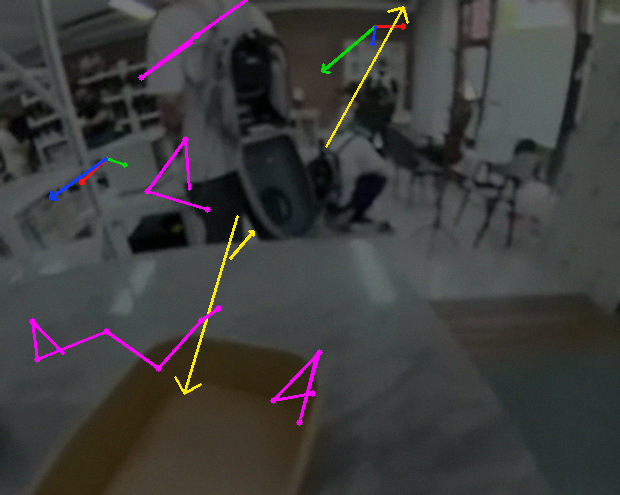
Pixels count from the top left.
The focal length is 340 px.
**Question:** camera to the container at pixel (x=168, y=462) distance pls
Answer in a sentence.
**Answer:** In this image, the depth of the container at pixel (x=168, y=462) is roughly 15.7 cm.

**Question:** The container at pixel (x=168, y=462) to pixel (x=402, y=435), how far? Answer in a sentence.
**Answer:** A string stretched from the container at pixel (x=168, y=462) to pixel (x=402, y=435) would measure 14.2 cm.

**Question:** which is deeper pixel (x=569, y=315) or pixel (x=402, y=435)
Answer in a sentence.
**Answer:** Between pixel (x=569, y=315) and pixel (x=402, y=435), the more distant from the lens is pixel (x=569, y=315).

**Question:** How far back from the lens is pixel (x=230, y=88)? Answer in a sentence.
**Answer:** The z-distance from the camera to pixel (x=230, y=88) is 119.7 cm.

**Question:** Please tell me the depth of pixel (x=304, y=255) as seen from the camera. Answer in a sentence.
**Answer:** Along the camera's viewing axis, pixel (x=304, y=255) is 37.4 cm out.

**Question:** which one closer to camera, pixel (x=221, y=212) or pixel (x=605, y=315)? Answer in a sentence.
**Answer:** From the camera's viewpoint, the closer of pixel (x=221, y=212) and pixel (x=605, y=315) is pixel (x=221, y=212).

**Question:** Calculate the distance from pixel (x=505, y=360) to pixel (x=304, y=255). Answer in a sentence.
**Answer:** The distance separating pixel (x=505, y=360) and pixel (x=304, y=255) is roughly 115.9 cm.

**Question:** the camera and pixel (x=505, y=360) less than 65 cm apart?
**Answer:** No.

